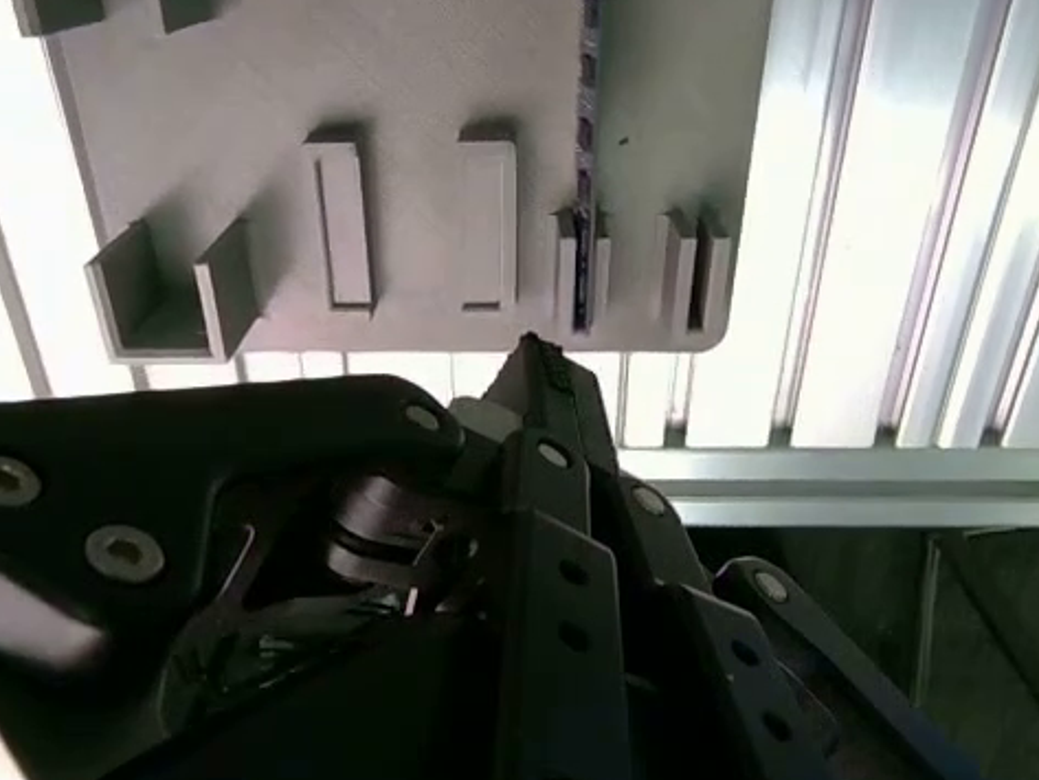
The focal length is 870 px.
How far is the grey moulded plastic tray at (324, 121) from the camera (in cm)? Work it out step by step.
Physical size ≈ 20.9 cm
Opposite edges: (77, 148), (750, 148)
Apparent size = 750 − 77 = 673 px
Depth = focal length × physical size ÷ apparent size = 870 × 20.9 ÷ 673 = 27.0 cm
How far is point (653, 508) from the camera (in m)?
0.125
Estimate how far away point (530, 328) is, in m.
0.298
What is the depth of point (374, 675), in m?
0.077
